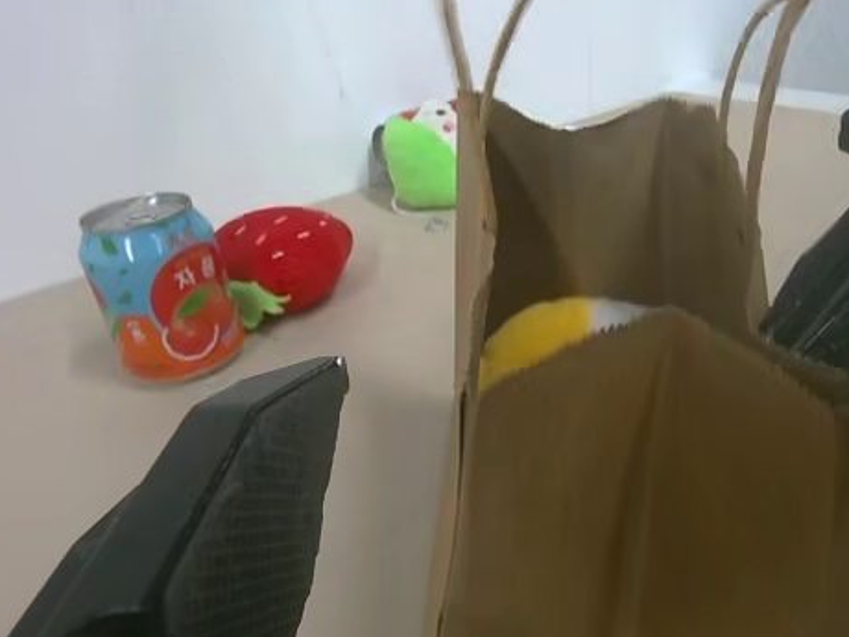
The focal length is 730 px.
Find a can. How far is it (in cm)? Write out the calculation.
Pixel: (152, 263)
Edge pixels: (132, 198), (185, 377)
Size in pixels = sqrt((185 - 132)^2 + (377 - 198)^2) = 187 px
Real size: about 10.1 cm
Distance = focal length * real size / size in pixels = 730 * 10.1 / 187 = 39.4 cm
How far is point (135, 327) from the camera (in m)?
0.366
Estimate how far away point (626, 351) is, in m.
0.117
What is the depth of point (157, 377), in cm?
37.9
